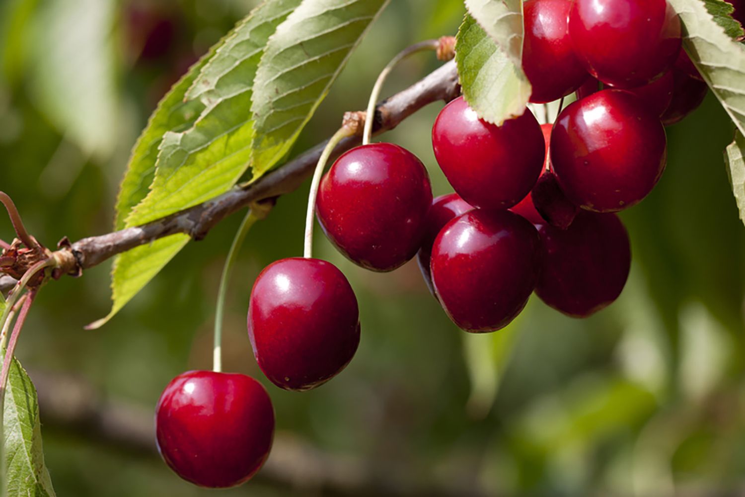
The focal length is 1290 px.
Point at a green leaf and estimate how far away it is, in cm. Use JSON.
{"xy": [152, 140], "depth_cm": 25.7}
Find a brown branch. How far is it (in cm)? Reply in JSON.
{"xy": [267, 183], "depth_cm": 24.9}
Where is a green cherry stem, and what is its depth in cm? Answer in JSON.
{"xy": [224, 285], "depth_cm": 26.2}
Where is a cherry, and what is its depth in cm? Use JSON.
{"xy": [375, 206], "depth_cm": 21.7}
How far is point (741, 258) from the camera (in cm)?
33.3
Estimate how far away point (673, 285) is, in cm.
34.4
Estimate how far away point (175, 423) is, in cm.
23.7
